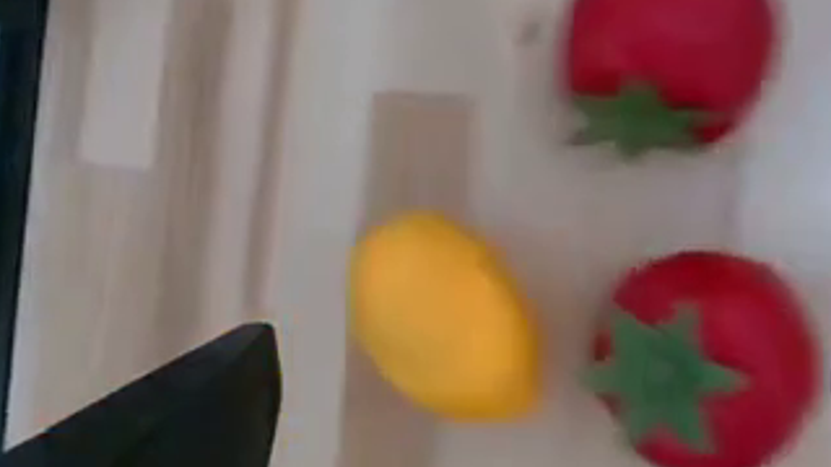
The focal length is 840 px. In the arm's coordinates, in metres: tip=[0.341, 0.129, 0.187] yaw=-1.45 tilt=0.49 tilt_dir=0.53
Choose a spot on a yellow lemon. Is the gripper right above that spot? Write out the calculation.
Yellow lemon: pixel (437, 307)
Where the gripper would land: (619, 328)
Error right in the picture ≈ -0.055 m
Error up in the picture ≈ 0.006 m
Picture right, in the arm's axes = (cos(yaw), sin(yaw)) = (cos(-1.45), sin(-1.45)) = (0.121, -0.993)
Picture up, in the arm's axes = (-sin(yaw), cos(yaw)) = (0.993, 0.121)
Move = error right × picture right + error up × picture up = -0.055 × (0.121, -0.993) + 0.006 × (0.993, 0.121) = (-0.001, 0.055) m
New position = tip + move = (0.341, 0.129) + (-0.001, 0.055) = (0.340, 0.184) m
Distance to move = √((-0.001)² + 0.055²) = 0.055 m
Lined up (within 0.02 m)? 0.055 ≥ 0.02, so no
